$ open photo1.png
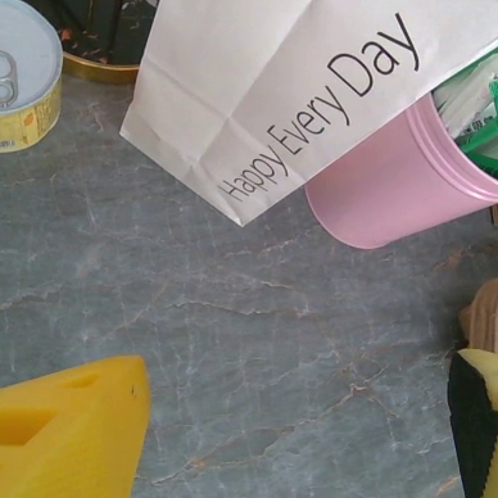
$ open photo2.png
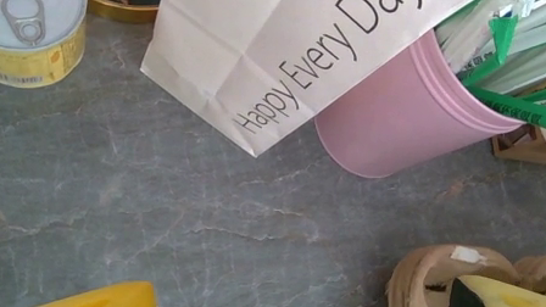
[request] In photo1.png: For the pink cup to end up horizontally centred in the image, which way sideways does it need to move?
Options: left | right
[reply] left
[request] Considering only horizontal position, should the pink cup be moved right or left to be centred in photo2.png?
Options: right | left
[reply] left
